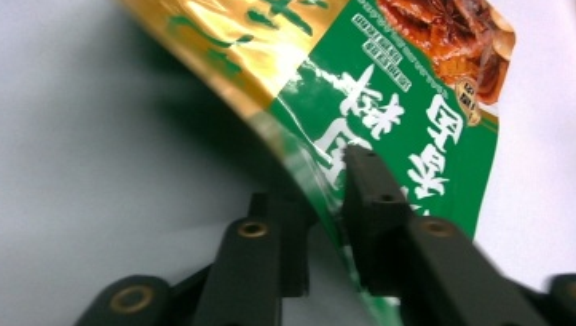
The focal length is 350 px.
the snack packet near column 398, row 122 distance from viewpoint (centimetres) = 13.8
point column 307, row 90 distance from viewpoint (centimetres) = 12.2
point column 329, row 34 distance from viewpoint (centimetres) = 13.1
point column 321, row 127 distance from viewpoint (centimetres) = 12.0
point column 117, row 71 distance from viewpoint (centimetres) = 10.0
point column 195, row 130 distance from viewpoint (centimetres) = 10.8
